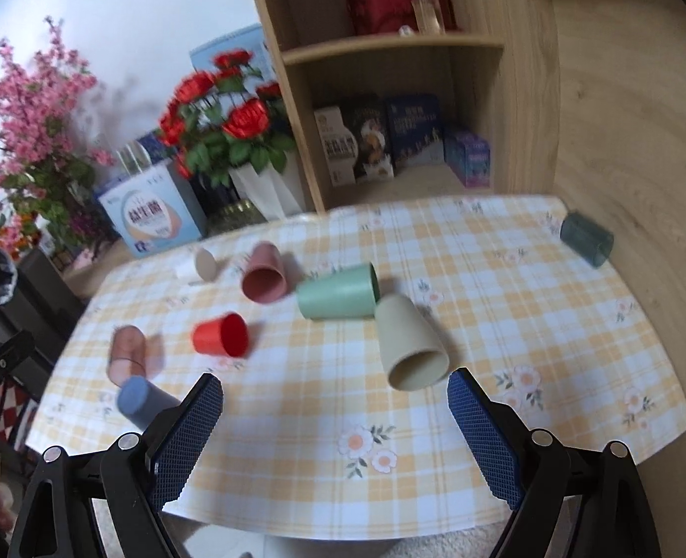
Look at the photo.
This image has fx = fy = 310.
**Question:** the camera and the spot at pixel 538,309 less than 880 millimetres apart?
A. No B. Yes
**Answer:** B

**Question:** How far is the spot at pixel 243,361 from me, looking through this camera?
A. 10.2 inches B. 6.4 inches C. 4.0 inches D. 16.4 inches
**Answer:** D

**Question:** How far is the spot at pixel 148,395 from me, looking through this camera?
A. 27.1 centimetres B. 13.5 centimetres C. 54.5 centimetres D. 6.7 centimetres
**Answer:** A

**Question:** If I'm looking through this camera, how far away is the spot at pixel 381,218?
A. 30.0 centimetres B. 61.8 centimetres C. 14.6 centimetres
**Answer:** B

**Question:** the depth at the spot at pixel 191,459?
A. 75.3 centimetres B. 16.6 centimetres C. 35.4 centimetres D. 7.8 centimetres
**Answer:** D

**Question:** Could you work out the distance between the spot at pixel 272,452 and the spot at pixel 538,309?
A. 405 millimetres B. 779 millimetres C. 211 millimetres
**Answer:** A

